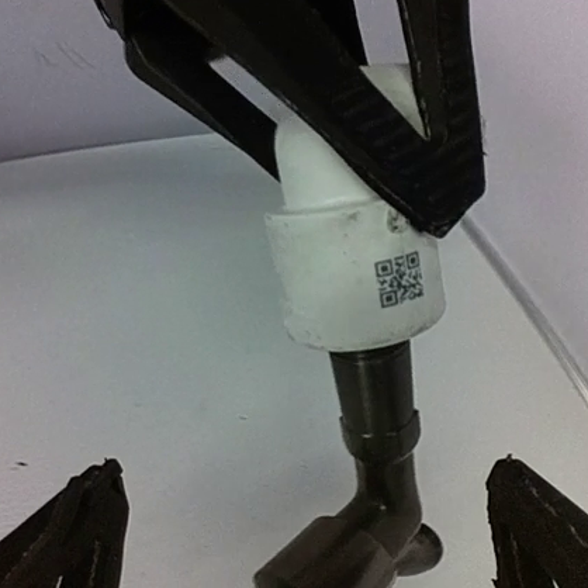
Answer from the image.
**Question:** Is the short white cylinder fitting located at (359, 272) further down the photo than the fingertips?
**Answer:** no

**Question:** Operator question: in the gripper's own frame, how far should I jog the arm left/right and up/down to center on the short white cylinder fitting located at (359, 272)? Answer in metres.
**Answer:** right 0.008 metres, up 0.045 metres

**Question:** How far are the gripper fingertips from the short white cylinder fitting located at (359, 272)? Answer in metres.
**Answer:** about 0.048 metres

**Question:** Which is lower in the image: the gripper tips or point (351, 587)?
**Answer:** point (351, 587)

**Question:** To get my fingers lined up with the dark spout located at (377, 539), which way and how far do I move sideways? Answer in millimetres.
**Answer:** right 15 millimetres

